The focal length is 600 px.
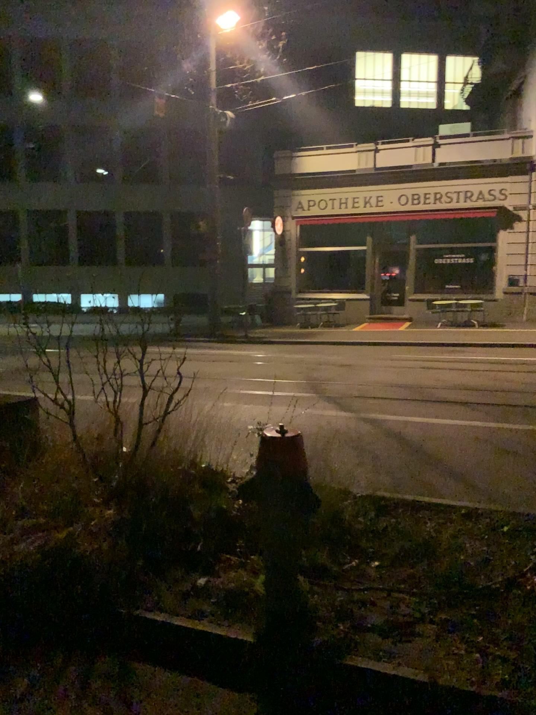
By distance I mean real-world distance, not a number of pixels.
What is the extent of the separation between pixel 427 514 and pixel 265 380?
3.92 feet

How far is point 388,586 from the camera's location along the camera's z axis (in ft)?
8.63

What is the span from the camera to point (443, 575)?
106 inches

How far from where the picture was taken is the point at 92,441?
3.80 m

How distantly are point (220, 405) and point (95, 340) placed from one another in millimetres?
849

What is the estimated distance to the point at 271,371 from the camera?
3592 millimetres

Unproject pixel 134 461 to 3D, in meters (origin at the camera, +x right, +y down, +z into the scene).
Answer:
(-0.79, 0.66, 3.54)

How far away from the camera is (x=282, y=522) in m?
2.40

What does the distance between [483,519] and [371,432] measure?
760 mm

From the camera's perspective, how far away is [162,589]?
270cm

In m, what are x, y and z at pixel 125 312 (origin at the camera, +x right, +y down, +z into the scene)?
(-0.81, -0.21, 3.40)

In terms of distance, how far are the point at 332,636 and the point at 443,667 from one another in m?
0.42

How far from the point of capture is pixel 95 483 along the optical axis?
344 centimetres

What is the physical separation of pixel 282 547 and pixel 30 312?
1.89 meters

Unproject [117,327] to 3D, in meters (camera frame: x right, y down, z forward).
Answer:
(-0.87, -0.13, 3.48)

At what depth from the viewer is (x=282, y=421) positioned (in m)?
3.54

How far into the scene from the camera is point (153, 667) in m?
2.33
